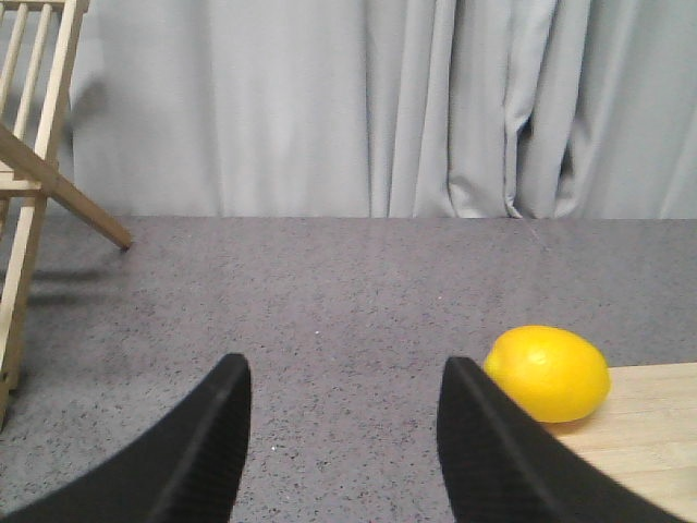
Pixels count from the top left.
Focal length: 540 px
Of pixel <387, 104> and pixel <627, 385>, pixel <627, 385> is lower.
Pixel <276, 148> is 9 cm above the countertop.
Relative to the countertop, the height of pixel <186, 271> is 0 cm.
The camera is 30 cm above the countertop.
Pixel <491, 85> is 18 cm above the countertop.
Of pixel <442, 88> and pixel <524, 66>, pixel <442, 88> is lower.
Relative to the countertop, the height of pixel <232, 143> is 10 cm.
